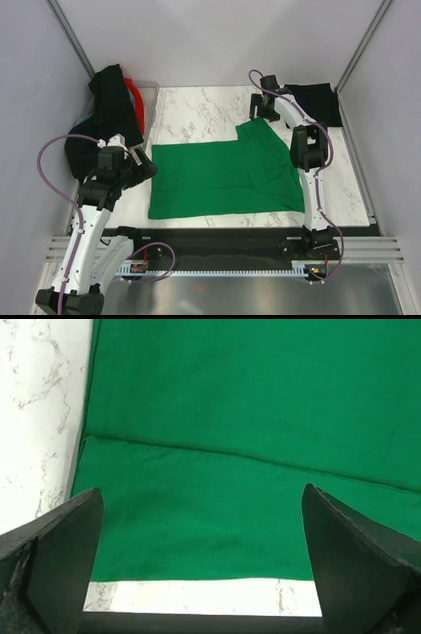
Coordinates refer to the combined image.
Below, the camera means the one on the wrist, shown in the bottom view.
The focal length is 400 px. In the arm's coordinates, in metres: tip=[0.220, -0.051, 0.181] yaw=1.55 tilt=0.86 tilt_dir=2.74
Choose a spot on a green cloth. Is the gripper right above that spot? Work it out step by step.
Green cloth: pixel (280, 385)
Going straight down, the gripper lands at: (116, 452)
Gap right in the image ≈ 0.149 m
Gap up in the image ≈ 0.053 m
Image right, in the arm's axes = (cos(yaw), sin(yaw)) = (cos(1.55), sin(1.55)) = (0.021, 1.000)
Image up, in the arm's axes = (-sin(yaw), cos(yaw)) = (-1.000, 0.021)
Move = gap right × image right + gap up × image up = 0.149 × (0.021, 1.000) + 0.053 × (-1.000, 0.021) = (-0.050, 0.150) m
Target = tip + move = (0.220, -0.051) + (-0.050, 0.150) = (0.170, 0.099) m
Length of the move = √((-0.050)² + 0.150²) = 0.158 m
Lined up (within 0.02 m)? 0.158 ≥ 0.02, so no
